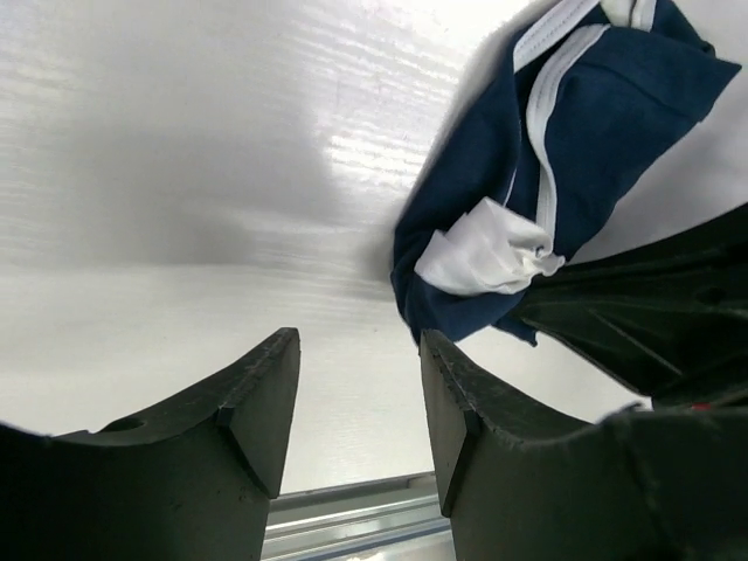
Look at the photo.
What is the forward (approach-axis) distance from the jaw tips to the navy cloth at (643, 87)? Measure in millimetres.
84 millimetres

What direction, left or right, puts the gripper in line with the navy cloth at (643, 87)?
Right

